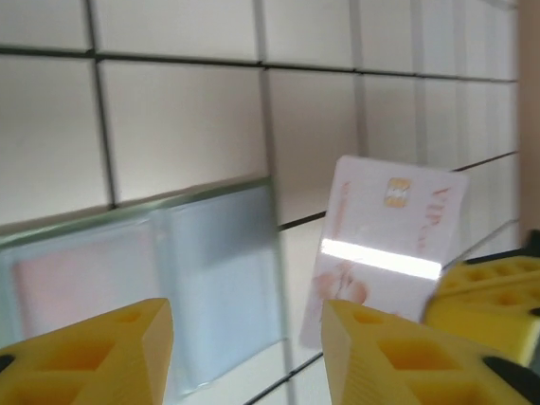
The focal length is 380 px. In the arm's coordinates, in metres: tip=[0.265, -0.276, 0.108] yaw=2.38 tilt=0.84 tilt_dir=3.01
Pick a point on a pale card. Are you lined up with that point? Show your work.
Pale card: pixel (386, 244)
Where the gripper would land if lowered vertically: (106, 258)
Gap right in the image ≈ 0.085 m
Gap up in the image ≈ 0.006 m
Image right, in the arm's axes = (cos(yaw), sin(yaw)) = (cos(2.38), sin(2.38)) = (-0.724, 0.690)
Image up, in the arm's axes = (-sin(yaw), cos(yaw)) = (-0.690, -0.724)
Move = gap right × image right + gap up × image up = 0.085 × (-0.724, 0.690) + 0.006 × (-0.690, -0.724) = (-0.066, 0.054) m
Target = tip + move = (0.265, -0.276) + (-0.066, 0.054) = (0.199, -0.222) m
Length of the move = √((-0.066)² + 0.054²) = 0.085 m
Lined up (within 0.02 m)? 0.085 ≥ 0.02, so no
